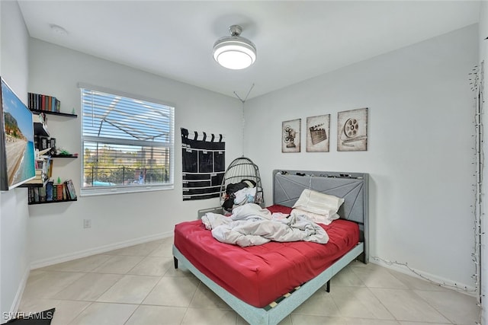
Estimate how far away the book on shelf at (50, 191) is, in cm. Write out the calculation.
Endpoints: (49, 181), (49, 201)
Real size ≈ 23.8 cm
Size in pixels = 201 - 181 = 20 px
Focal length ≈ 200 px
Depth = focal length * real size / size in pixels = 200 * 23.8 / 20 = 238.0 cm
